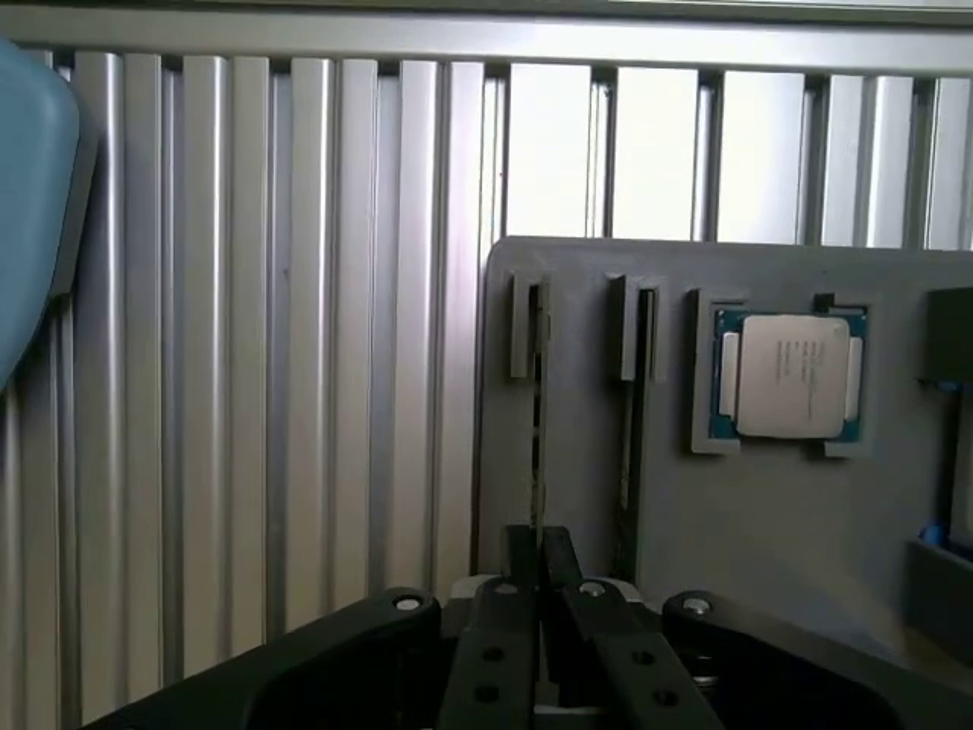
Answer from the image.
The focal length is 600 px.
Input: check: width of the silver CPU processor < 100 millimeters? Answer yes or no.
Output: yes
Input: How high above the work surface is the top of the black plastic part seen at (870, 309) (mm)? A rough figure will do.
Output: 19 millimeters
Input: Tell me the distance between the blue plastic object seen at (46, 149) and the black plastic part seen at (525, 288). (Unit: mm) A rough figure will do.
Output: 158 millimeters
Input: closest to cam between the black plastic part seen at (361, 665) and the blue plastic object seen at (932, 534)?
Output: the black plastic part
